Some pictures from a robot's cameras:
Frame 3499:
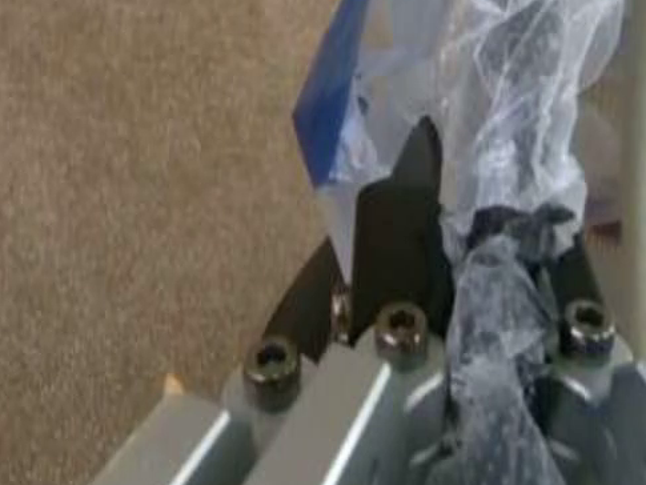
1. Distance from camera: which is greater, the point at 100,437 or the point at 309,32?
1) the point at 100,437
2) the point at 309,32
2
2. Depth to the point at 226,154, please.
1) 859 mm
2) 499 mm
2
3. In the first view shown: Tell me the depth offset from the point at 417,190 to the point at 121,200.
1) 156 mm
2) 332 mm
2
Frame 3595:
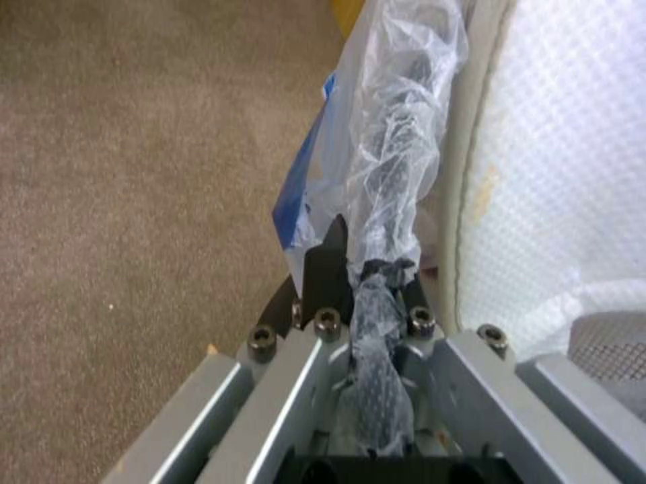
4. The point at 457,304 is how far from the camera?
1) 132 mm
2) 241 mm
1
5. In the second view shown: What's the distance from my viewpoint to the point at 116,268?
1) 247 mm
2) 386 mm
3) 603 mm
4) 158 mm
2
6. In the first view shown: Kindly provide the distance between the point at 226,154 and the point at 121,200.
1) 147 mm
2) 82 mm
2
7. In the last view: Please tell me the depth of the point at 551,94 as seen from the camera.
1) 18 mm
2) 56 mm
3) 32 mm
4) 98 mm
4
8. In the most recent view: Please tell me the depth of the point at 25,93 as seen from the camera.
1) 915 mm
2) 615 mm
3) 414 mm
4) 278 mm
3
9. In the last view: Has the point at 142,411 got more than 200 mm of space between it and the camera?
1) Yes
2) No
1
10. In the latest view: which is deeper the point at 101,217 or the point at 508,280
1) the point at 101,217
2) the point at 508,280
1
